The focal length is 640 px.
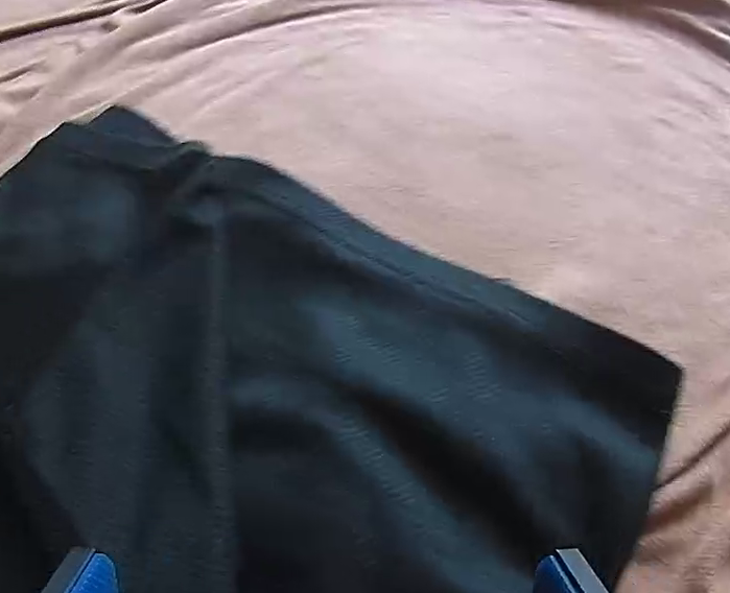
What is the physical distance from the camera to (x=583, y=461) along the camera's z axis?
17.3cm

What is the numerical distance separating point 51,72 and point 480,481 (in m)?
0.247

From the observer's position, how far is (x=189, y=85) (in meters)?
0.261

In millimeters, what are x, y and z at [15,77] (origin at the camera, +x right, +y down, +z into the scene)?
(-157, -106, 266)

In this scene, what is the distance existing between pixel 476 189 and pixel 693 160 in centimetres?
12.5

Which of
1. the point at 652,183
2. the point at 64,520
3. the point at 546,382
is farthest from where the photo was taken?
the point at 652,183

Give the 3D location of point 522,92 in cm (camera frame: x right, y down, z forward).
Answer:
(7.2, -9.4, 28.8)

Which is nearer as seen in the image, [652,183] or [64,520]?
[64,520]

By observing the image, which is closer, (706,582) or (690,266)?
(706,582)

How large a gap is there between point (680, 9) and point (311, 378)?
37.9 centimetres

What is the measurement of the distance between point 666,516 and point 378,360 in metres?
0.098

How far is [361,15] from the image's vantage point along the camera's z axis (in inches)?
12.62

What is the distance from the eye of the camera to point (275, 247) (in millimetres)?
202

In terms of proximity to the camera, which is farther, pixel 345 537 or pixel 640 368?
pixel 640 368

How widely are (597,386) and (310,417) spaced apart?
0.088 meters

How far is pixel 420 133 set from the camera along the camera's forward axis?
0.258 m

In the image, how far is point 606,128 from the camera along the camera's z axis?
0.932ft

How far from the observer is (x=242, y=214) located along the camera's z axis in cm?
20.8

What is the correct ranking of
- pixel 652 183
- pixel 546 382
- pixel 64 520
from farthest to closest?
pixel 652 183, pixel 546 382, pixel 64 520

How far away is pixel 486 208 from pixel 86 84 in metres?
0.174

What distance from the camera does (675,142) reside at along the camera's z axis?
0.953ft

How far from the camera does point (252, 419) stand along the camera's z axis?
16.2cm

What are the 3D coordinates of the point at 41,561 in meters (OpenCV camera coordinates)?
(-0.075, 0.060, 0.132)
